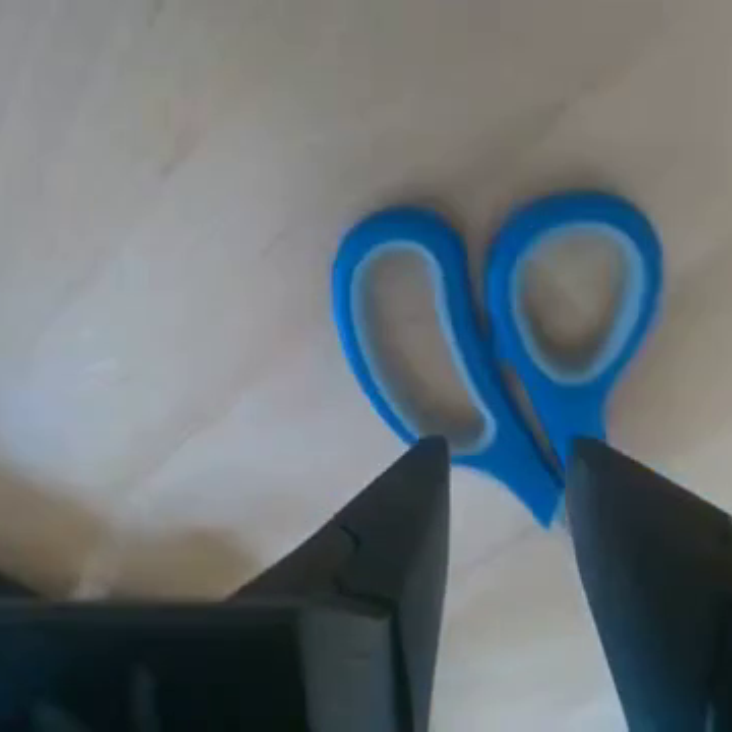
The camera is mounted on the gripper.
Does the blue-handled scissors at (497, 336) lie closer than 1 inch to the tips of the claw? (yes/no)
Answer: no
